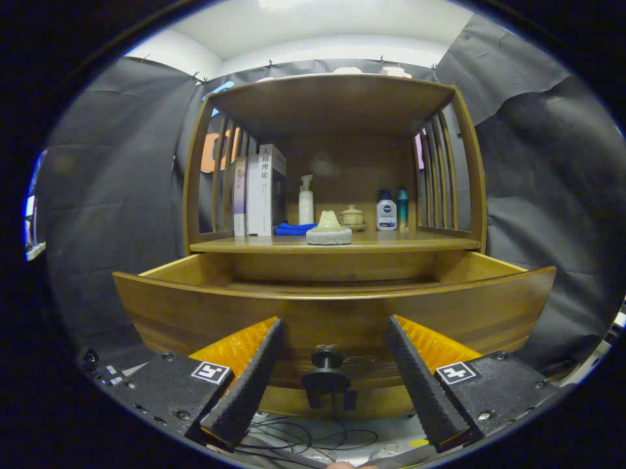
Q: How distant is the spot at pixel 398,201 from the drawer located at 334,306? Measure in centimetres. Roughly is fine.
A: 57 cm
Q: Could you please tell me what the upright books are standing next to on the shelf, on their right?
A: The upright books are standing next to a white pump bottle and a blue cloth-like item.
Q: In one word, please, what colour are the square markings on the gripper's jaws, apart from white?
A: Black
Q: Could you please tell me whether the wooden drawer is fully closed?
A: No, it is open.
